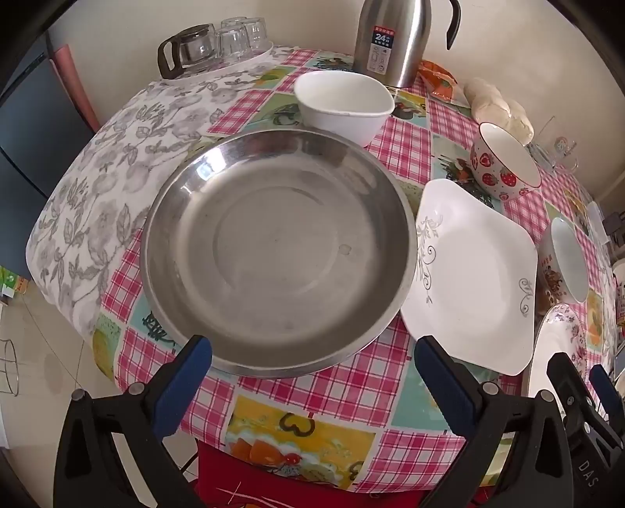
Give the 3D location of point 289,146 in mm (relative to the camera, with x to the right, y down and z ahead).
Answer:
(-23, -129, 230)

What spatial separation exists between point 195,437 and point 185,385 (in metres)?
0.13

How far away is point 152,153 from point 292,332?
30.6 centimetres

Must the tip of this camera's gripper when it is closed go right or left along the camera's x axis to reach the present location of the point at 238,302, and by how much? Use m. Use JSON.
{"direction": "left", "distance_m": 0.060}

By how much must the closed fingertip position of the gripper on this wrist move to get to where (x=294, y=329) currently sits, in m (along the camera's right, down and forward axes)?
(-0.013, 0.012, 0.052)

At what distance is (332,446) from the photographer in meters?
0.15

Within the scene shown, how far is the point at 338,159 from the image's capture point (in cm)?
22.5

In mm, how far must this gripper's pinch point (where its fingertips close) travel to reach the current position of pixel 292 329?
55

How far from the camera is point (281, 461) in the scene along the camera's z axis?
14.6 centimetres

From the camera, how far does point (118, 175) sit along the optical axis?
241 mm

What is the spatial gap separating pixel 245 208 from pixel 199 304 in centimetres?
10.1

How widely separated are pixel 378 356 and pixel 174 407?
0.15 m

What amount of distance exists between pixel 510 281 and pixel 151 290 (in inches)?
13.56

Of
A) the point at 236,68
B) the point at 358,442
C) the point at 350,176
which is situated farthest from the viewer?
the point at 236,68

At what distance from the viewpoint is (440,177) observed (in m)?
0.25

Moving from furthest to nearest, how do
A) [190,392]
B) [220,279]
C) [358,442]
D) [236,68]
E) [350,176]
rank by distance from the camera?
[236,68] → [350,176] → [220,279] → [358,442] → [190,392]

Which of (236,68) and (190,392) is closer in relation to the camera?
(190,392)

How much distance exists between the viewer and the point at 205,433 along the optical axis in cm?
14.9

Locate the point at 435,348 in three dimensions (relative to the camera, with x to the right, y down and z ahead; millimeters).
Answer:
(51, 33, 85)

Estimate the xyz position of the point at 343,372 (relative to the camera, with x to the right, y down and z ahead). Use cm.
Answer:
(2.4, 8.0, 17.1)

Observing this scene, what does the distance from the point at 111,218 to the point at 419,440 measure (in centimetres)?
40.4

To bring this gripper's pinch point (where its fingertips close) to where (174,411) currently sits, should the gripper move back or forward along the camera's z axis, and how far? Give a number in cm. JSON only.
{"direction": "back", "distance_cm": 6.8}

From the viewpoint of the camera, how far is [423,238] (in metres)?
0.20

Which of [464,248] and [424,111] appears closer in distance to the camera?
[464,248]

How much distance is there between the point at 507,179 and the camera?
196 millimetres

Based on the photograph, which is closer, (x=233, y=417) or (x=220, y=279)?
(x=233, y=417)

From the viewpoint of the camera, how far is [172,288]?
181 mm
